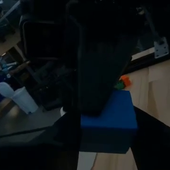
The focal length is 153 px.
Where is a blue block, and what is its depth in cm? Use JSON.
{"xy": [110, 118], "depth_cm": 8.1}
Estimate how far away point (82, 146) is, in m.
0.09
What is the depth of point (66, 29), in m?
0.12
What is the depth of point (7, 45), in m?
4.56
